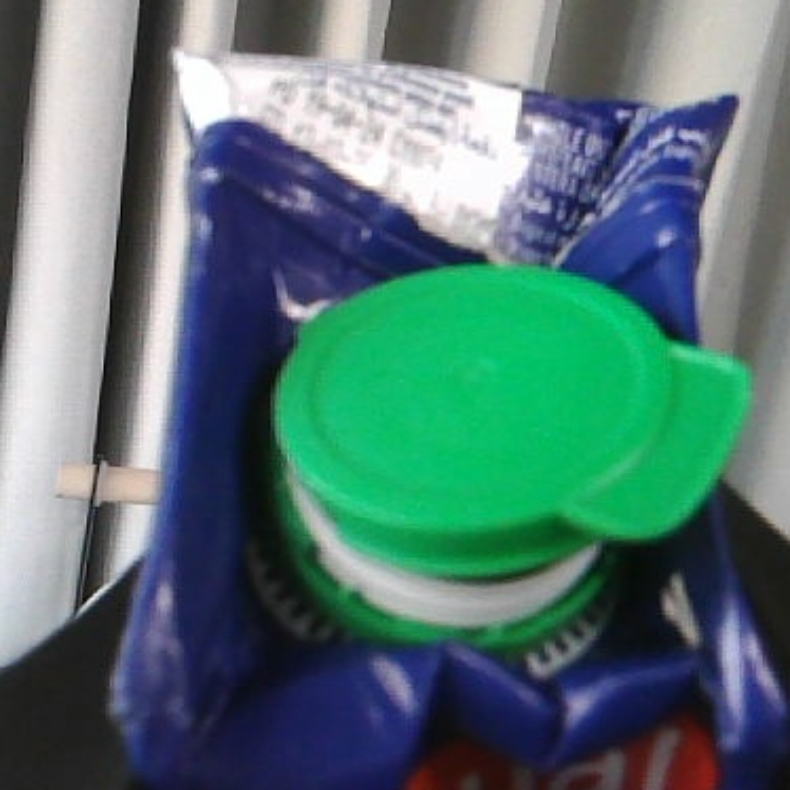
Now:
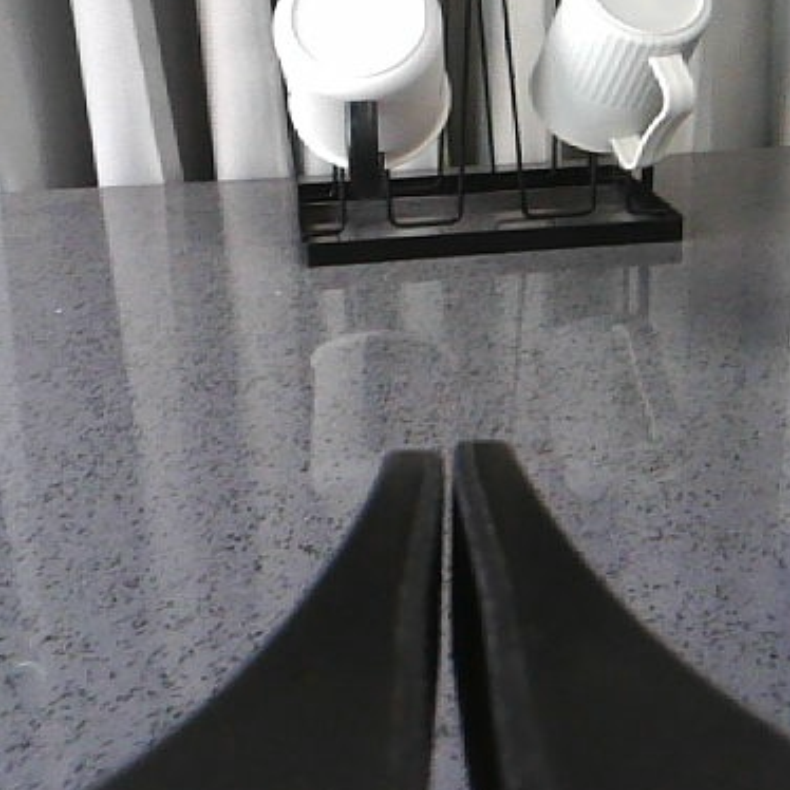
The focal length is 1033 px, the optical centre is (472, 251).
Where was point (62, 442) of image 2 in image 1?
out of view
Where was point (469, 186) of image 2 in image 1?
hidden
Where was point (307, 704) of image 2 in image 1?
on the gripper
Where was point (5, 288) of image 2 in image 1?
out of view
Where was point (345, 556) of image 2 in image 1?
on the gripper
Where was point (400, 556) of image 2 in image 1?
on the gripper
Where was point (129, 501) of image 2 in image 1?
out of view
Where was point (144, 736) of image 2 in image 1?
out of view
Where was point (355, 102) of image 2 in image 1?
out of view
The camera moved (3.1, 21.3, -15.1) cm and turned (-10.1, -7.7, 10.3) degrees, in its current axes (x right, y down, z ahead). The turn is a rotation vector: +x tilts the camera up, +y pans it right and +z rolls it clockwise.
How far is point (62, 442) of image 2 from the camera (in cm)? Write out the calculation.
Same point in image 1: out of view, so can't triangulate
Depth ~ 41.5 cm
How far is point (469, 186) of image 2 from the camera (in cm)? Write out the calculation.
Same point in image 1: hidden, so can't triangulate
Depth ~ 71.4 cm
